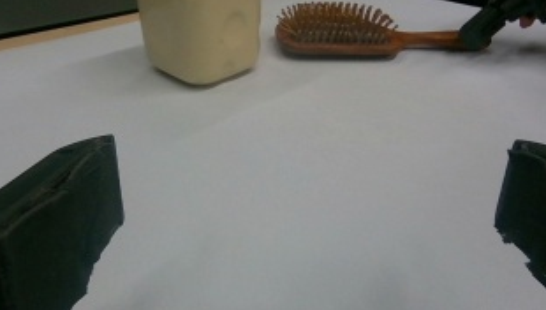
Q1. I need to know: is the spot at <118, 117> over 40 centimeters from the camera? (yes/no)
A1. no

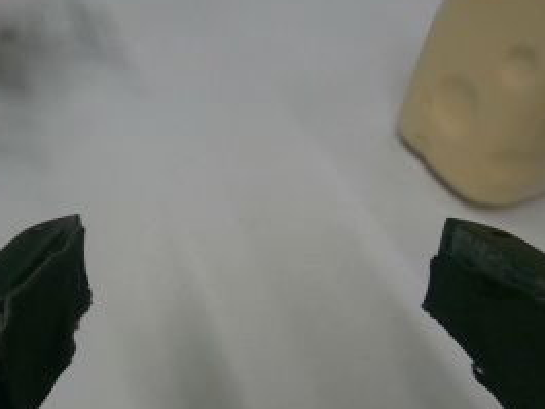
Q2. I need to know: is the spot at <81, 202> over 30 centimeters from the camera? (yes/no)
A2. no

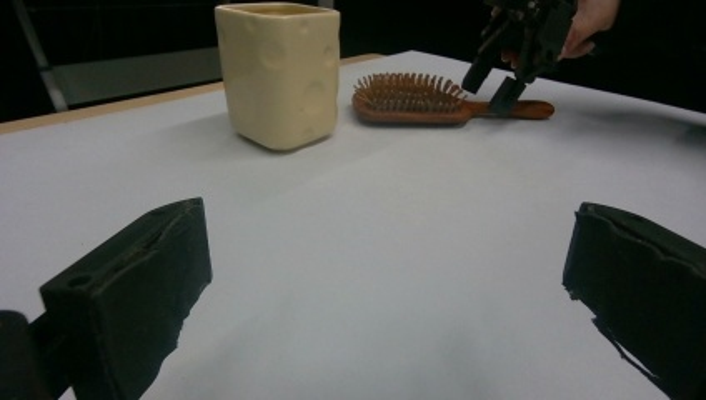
Q3. I need to know: is the spot at <468, 204> over 20 centimeters from the camera? (yes/no)
A3. yes

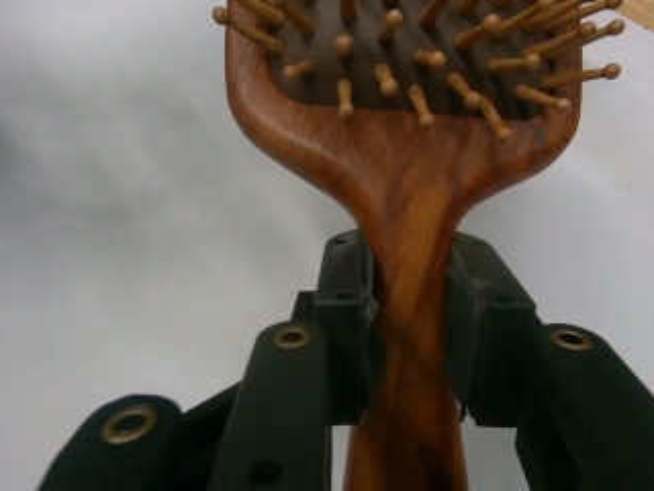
Q4. I need to know: is the spot at <415, 242> over 4 centimeters from the camera? (yes/no)
A4. yes

